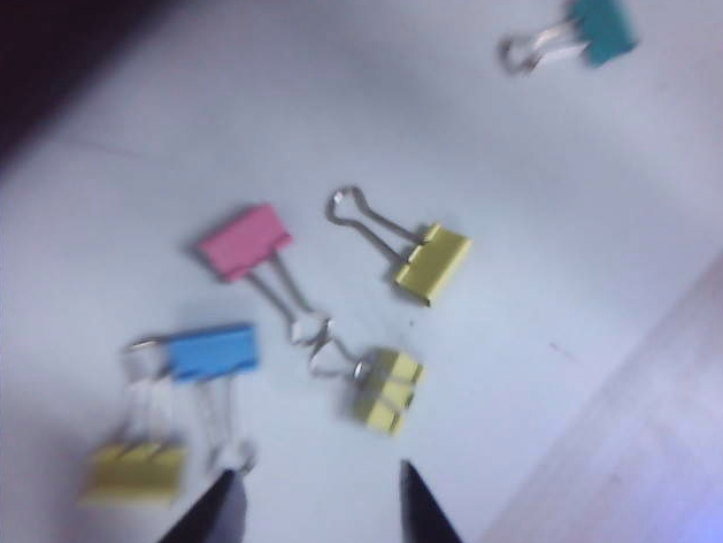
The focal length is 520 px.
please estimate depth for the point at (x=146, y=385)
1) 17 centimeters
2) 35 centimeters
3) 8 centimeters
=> 1
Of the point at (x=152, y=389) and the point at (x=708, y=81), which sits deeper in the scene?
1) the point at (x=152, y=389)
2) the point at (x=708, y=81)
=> 2
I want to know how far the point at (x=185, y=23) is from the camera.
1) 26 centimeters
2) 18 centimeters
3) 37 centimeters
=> 2
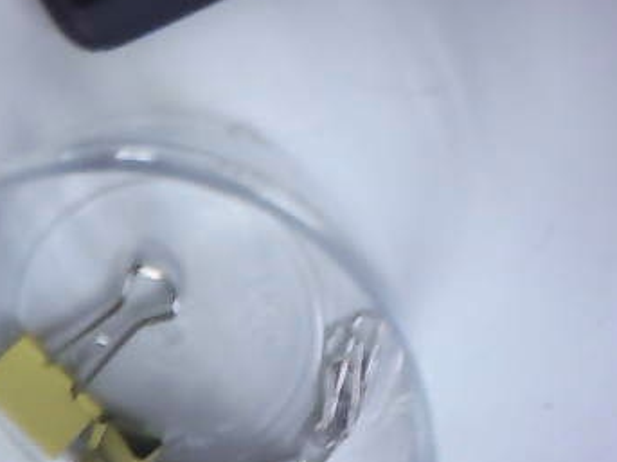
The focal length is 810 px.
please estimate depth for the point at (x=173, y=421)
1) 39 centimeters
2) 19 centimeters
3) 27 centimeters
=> 2
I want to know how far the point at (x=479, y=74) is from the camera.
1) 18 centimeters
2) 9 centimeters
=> 1
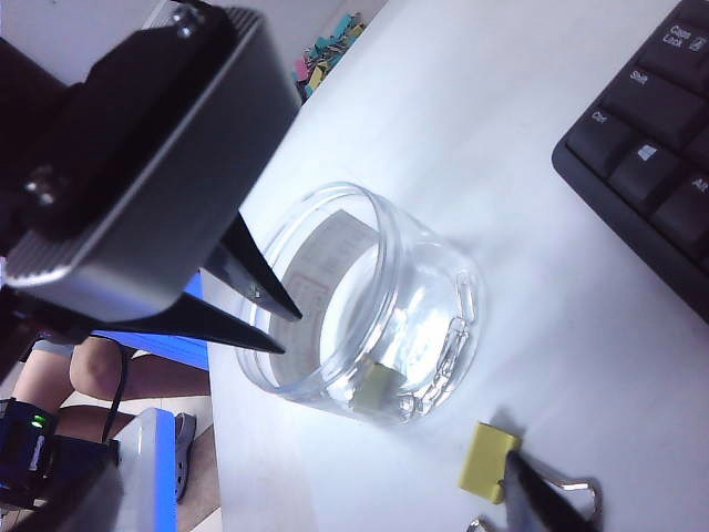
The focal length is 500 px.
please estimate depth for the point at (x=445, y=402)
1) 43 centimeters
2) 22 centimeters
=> 2
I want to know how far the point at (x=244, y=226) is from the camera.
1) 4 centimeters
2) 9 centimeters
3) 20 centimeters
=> 3
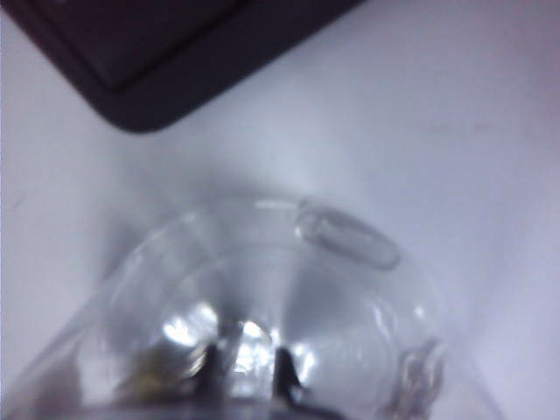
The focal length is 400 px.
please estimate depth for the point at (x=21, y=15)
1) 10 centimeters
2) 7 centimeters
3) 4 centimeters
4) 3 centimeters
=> 2
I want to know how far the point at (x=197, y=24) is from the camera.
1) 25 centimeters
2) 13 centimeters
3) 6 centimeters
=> 3
